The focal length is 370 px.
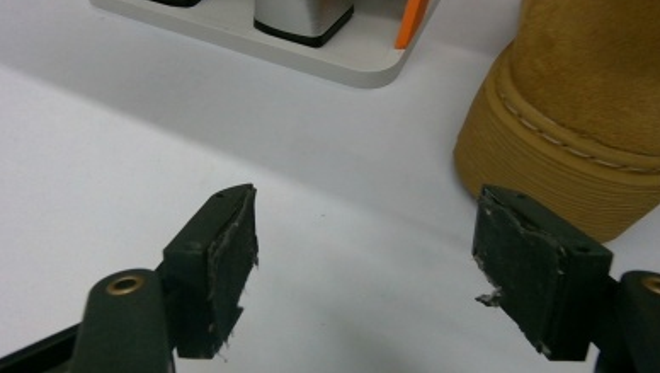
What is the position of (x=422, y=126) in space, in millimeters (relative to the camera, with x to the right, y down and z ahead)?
(50, -32, 200)

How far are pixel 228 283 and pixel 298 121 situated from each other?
5.32 inches

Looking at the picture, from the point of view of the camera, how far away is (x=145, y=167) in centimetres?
18.1

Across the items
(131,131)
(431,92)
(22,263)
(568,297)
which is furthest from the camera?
(431,92)

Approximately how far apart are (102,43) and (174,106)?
0.278 ft

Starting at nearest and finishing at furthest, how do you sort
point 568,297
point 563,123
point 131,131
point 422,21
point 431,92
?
1. point 568,297
2. point 563,123
3. point 131,131
4. point 431,92
5. point 422,21

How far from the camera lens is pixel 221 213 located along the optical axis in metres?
0.082

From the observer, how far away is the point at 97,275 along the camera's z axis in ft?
0.489

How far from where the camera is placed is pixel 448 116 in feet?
0.673

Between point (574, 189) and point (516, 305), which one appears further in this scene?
point (574, 189)

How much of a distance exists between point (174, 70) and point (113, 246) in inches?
4.62

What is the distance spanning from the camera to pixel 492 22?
0.857ft

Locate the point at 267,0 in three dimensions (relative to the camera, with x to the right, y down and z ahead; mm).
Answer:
(-36, -109, 216)

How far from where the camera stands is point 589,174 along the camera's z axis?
0.421ft

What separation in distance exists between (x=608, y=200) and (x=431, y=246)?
2.62 inches

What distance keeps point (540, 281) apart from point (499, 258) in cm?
1.5

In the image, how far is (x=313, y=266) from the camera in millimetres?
153

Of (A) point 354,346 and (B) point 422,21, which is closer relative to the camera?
(A) point 354,346

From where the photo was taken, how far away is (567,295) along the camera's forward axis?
0.221 feet

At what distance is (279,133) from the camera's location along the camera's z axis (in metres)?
0.195

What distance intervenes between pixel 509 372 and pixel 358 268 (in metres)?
0.065

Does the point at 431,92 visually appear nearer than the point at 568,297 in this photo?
No

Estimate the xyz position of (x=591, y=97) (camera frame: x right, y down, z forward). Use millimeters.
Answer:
(86, -29, 120)
